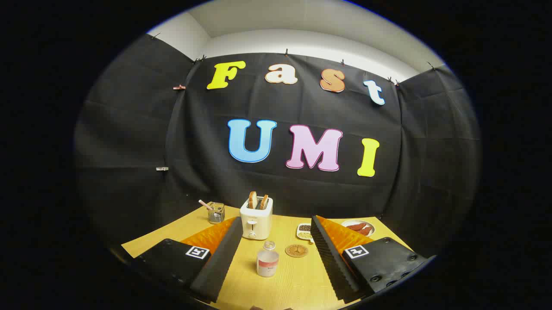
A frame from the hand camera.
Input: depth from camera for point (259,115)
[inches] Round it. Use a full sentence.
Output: Relative to the camera, point (259,115) sits at a depth of 33 inches.
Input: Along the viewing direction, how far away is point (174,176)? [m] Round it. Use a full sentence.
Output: The distance between the lens and point (174,176) is 0.81 meters.
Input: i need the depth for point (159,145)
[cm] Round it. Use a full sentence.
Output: The camera sees point (159,145) at a depth of 71 centimeters.
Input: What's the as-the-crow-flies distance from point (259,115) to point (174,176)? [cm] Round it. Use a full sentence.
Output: The vector from point (259,115) to point (174,176) has a length of 79 centimeters.
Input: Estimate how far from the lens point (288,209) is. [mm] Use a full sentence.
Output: Measured from the camera, point (288,209) is 866 millimeters away.
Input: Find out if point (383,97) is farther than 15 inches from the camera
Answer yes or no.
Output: yes
